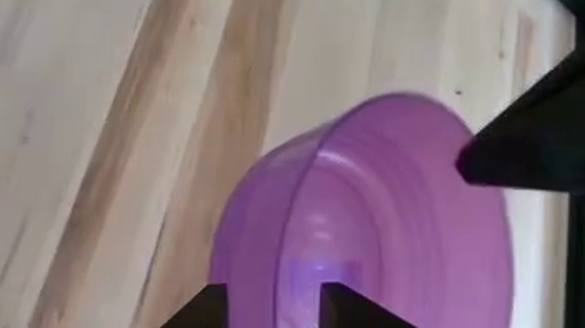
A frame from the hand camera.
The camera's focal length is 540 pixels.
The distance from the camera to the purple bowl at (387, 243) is 20.3 cm.
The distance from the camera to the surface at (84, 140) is 24.9 cm.
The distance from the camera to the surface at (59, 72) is 25.0 cm.
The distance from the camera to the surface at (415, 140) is 19.9 cm.
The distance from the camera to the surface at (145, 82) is 27.7 cm.
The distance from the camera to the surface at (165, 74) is 28.5 cm.
